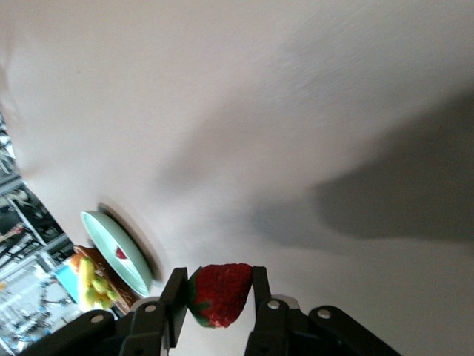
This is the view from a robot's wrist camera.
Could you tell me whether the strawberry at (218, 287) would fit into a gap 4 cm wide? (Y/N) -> Y
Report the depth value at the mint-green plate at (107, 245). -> 56.5 cm
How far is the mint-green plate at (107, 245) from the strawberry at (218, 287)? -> 50.5 cm
